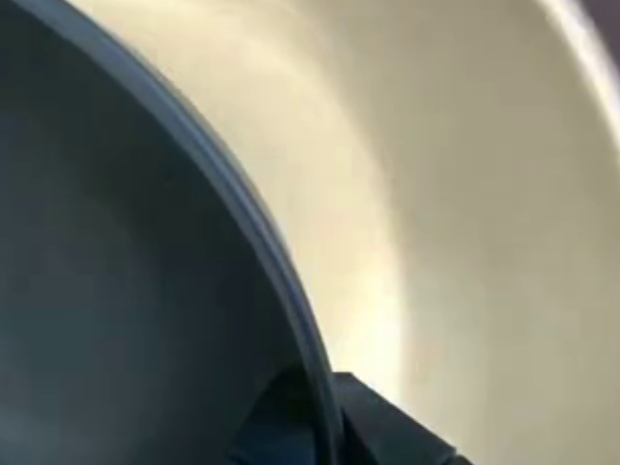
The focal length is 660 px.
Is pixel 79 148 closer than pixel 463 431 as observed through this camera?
Yes

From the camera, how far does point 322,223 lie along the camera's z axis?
151mm

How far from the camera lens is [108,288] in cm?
12.0

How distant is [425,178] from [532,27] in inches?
1.37

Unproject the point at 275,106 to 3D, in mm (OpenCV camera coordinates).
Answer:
(-8, -27, 144)

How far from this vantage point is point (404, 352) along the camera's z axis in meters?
0.155

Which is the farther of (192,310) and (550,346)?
(550,346)

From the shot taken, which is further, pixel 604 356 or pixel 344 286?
pixel 344 286

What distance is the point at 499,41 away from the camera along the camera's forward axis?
0.131m

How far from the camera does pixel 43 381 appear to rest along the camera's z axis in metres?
0.128

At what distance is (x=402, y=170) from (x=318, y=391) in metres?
0.065

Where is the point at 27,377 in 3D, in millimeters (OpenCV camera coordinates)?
(-58, 29, 128)

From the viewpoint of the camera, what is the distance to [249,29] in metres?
0.139

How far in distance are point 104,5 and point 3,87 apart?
0.043 m

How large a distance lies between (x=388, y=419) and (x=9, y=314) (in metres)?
0.081

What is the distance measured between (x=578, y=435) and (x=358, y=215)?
65mm

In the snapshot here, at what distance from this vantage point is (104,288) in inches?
4.75

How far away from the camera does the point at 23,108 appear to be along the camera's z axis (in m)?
0.108

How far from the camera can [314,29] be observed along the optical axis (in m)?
0.137

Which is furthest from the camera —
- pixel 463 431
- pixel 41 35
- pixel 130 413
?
pixel 463 431

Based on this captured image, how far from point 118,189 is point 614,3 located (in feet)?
0.329

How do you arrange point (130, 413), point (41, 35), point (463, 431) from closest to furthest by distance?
point (41, 35)
point (130, 413)
point (463, 431)

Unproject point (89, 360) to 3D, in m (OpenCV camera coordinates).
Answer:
(-0.044, 0.025, 0.126)
